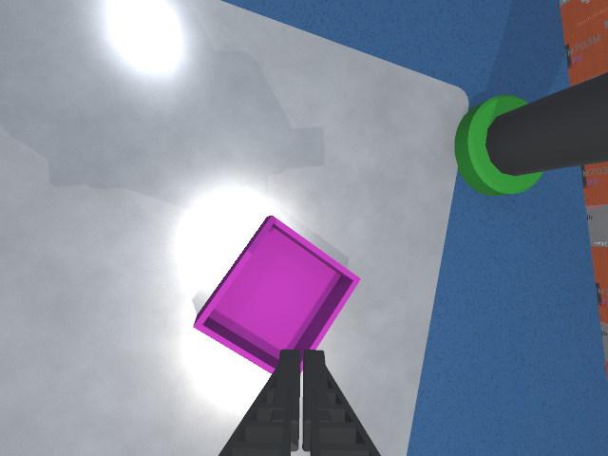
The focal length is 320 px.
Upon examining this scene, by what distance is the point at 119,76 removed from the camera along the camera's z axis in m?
0.231

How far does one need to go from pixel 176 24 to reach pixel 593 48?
0.557 meters

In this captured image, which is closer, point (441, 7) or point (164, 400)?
point (164, 400)

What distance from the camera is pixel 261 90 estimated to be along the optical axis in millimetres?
255

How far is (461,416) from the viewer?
0.987 ft

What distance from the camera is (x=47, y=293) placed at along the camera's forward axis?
0.721ft

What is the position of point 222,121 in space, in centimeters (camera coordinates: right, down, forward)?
(-6.3, -8.2, 24.8)

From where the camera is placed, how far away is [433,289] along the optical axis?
11.50 inches

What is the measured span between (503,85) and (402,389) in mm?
303

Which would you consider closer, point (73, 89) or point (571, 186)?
point (73, 89)

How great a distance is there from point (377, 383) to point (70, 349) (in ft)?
0.781

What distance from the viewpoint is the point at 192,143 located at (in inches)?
9.54

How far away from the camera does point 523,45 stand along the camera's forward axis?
1.046ft

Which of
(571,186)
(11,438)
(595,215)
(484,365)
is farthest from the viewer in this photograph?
(595,215)

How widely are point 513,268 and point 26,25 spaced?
0.443 m

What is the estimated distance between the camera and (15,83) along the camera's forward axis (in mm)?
216

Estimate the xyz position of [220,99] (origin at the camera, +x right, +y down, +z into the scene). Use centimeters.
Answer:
(-6.4, -9.9, 24.7)
